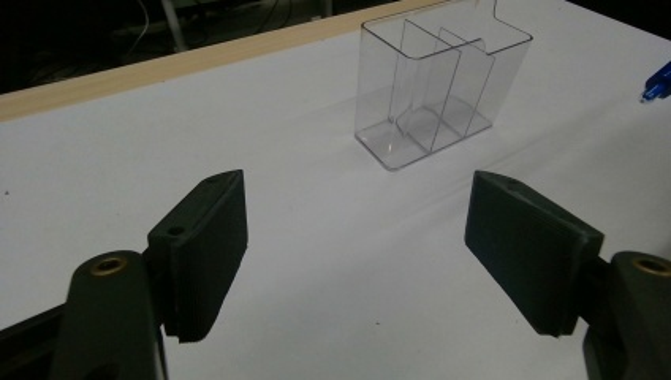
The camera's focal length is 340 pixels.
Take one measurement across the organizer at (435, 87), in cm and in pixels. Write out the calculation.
Physical span ≈ 13.7 cm
Opposite edges: (356, 102), (520, 60)
Apparent span = √((520 - 356)² + (102 - 60)²) = 169 px
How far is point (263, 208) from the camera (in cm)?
26.4
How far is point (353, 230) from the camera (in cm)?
25.2
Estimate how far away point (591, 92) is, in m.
0.37
